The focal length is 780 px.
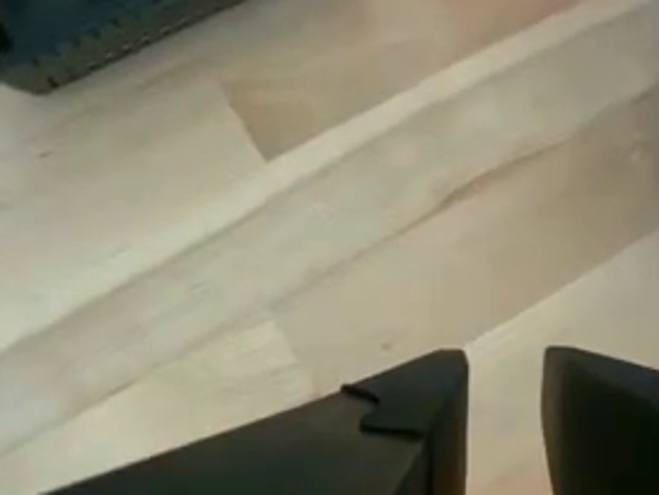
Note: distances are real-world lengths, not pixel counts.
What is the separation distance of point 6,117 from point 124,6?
78mm

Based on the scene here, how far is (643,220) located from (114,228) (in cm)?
21.0

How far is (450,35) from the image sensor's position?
0.330 m

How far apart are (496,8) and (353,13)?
62mm

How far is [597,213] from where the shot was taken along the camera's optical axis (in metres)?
0.314

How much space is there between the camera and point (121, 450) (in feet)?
0.920

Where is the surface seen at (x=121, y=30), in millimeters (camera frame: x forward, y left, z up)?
(275, 69, 73)

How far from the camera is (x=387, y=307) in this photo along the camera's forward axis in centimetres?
29.9

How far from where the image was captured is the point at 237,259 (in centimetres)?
30.0

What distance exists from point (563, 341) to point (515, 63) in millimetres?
120

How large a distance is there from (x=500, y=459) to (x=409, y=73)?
0.159m

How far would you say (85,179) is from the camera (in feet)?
0.996

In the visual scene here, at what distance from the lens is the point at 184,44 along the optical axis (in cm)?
31.9

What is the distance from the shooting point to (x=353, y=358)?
0.962ft

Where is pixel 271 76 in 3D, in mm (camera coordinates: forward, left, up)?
(319, 22, 68)

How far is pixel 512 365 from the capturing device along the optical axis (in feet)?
0.971

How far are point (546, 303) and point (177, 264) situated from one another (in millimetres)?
143

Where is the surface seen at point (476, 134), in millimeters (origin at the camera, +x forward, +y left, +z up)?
(319, -61, 47)
